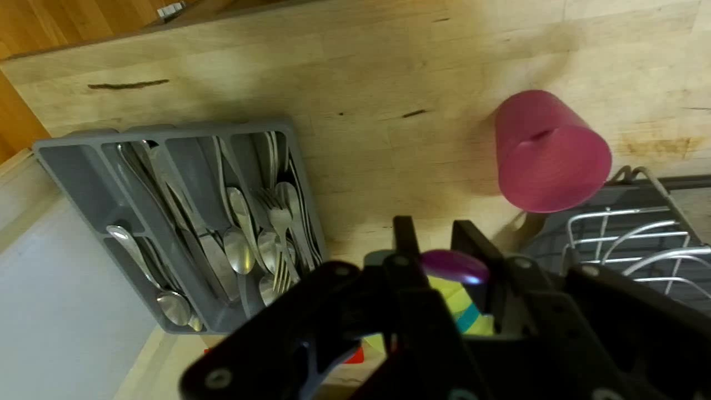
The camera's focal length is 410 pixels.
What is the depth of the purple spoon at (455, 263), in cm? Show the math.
Real size ≈ 1.1 cm
Edges: (451, 281), (458, 251)
Size in pixels = √((458 − 451)² + (281 − 251)²) = 31 px
Depth = focal length × real size ÷ size in pixels = 410 × 1.1 ÷ 31 = 14.5 cm
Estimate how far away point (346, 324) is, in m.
0.119
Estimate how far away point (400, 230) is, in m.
0.153
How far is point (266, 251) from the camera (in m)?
0.468
